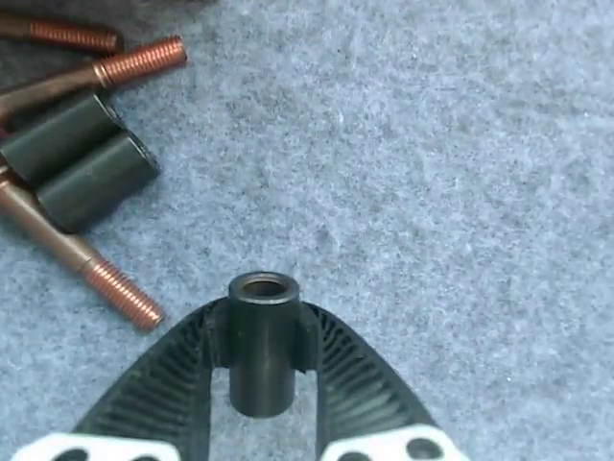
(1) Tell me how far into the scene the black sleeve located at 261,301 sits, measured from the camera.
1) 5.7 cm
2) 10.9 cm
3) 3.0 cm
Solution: 2)
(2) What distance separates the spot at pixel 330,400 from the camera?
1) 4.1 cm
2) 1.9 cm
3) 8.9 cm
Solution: 3)
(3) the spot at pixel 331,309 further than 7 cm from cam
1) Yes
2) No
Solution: 1)
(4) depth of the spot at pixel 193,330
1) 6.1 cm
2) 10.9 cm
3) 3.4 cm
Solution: 2)
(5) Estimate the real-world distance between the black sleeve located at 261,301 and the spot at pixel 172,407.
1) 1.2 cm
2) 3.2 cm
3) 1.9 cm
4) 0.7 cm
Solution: 2)
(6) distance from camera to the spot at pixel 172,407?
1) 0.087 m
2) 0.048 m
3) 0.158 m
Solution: 1)
